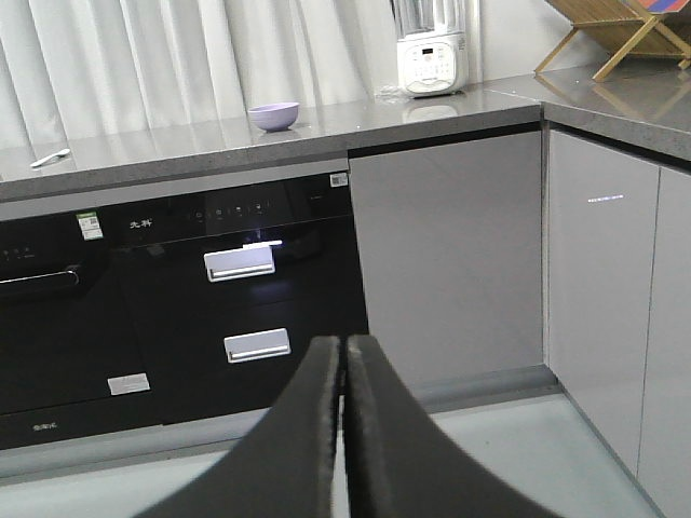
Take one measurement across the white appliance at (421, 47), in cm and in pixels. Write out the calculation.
Actual size ≈ 19.5 cm
Edge pixels: (398, 49), (465, 45)
Size in the image = √((465 − 398)² + (49 − 45)²) = 67 px
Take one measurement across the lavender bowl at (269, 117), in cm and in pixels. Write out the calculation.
Actual size ≈ 11.8 cm
Edge pixels: (251, 120), (297, 114)
Size in the image = √((297 − 251)² + (120 − 114)²) = 46 px
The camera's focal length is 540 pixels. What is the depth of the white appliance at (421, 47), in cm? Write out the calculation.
Depth = focal length × actual size ÷ size in the image = 540 × 19.5 ÷ 67 = 157.2 cm
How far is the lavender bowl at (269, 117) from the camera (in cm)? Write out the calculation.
Depth = focal length × actual size ÷ size in the image = 540 × 11.8 ÷ 46 = 138.5 cm
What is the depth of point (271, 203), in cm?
124.4
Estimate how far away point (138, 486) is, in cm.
143.7
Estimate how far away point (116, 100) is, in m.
1.698
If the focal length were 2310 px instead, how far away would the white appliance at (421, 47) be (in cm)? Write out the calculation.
Depth = focal length × actual size ÷ size in the image = 2310 × 19.5 ÷ 67 = 672.3 cm
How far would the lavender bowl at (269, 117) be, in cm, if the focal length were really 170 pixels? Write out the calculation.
Depth = focal length × actual size ÷ size in the image = 170 × 11.8 ÷ 46 = 43.6 cm
